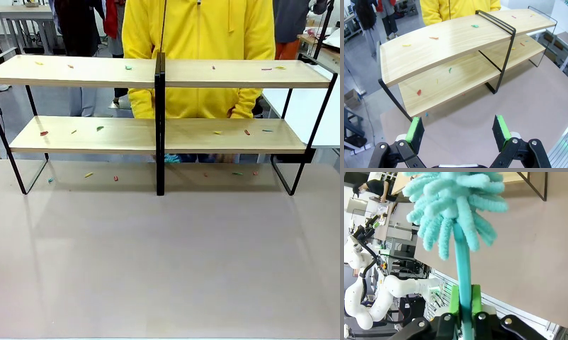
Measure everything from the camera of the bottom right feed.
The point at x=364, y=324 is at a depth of 835 millimeters.
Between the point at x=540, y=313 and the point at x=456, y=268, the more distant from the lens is the point at x=456, y=268.
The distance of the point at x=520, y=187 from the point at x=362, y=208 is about 6469 millimeters.
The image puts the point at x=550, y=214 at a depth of 484 millimeters.
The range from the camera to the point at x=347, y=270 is 5460 millimeters.
